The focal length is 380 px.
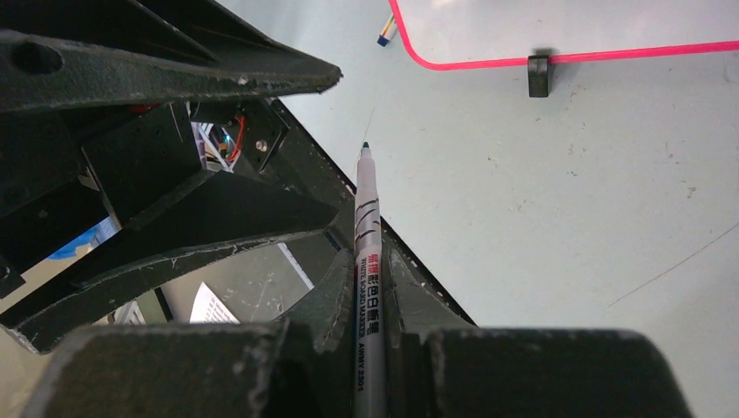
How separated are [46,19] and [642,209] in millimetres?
319

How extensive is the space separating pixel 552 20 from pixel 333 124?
0.743 ft

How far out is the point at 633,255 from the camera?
0.259m

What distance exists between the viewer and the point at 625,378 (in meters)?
0.031

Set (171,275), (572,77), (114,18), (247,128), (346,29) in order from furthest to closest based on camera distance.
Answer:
(247,128) → (346,29) → (572,77) → (171,275) → (114,18)

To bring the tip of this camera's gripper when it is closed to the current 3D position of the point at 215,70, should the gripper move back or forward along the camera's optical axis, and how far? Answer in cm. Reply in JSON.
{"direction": "back", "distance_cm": 3.9}

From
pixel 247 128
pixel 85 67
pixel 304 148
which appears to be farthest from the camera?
pixel 247 128

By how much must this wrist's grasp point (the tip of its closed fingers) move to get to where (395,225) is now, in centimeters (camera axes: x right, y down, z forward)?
(2.3, -0.2, 21.9)

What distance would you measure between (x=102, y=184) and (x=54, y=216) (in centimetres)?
2.6

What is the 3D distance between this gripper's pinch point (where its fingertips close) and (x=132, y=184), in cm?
10.6

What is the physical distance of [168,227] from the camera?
15.6 cm

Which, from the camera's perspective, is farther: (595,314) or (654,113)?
(595,314)

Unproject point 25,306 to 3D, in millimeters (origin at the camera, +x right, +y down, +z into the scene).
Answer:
(-120, 33, 129)

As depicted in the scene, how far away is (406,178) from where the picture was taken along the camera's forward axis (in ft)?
1.162

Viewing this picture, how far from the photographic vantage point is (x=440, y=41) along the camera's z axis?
27.9cm

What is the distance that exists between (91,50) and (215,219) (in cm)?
7.9

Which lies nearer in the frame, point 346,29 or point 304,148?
point 346,29

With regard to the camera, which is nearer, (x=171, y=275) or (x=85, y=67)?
(x=85, y=67)

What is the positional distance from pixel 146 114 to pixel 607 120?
278mm

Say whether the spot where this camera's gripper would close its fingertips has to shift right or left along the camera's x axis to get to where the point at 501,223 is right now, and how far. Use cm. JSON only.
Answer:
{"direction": "right", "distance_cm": 10.7}

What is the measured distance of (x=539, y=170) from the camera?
0.287 m

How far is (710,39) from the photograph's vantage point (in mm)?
206

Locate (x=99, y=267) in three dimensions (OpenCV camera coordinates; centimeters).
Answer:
(-10.2, 2.1, 13.9)

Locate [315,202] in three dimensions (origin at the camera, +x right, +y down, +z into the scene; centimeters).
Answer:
(-2.6, -0.4, 17.3)

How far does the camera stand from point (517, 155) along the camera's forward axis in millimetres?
295

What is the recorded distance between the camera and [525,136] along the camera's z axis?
290 mm
